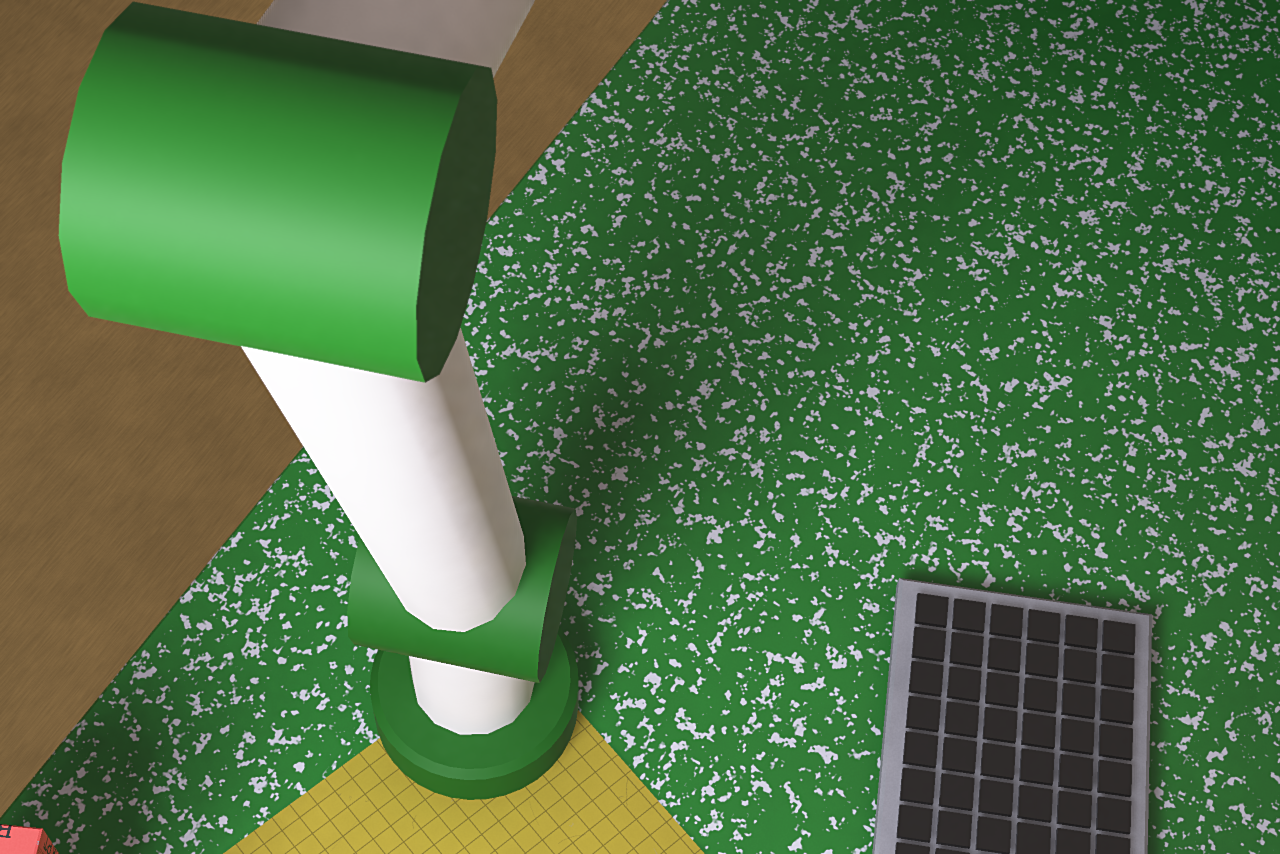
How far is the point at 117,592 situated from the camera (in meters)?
1.719

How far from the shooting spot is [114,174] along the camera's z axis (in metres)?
0.456

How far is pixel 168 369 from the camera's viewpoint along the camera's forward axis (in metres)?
1.831

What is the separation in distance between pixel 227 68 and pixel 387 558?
1.026ft

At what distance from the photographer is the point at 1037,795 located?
0.991 m

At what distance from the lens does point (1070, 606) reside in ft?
3.431

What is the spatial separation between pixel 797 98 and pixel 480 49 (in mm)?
711

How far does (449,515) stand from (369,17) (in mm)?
230

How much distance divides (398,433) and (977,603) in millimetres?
517

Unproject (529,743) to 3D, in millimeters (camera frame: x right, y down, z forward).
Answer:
(-53, 151, 976)

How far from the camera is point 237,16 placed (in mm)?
2041

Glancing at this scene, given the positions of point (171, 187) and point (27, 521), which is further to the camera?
point (27, 521)

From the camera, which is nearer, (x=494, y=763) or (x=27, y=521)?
(x=494, y=763)

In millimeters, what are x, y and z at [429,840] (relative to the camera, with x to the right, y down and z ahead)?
(-101, 199, 986)

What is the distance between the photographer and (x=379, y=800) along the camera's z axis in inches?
39.19

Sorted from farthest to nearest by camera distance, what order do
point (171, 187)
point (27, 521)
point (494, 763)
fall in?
point (27, 521) > point (494, 763) > point (171, 187)

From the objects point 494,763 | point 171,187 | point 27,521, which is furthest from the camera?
point 27,521

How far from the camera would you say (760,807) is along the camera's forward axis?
1.001 meters

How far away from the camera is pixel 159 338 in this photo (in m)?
1.847

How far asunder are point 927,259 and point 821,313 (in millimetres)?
73

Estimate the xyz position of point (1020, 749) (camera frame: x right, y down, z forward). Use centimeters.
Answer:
(18.7, 15.8, 100.5)

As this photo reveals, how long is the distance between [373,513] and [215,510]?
1121 millimetres
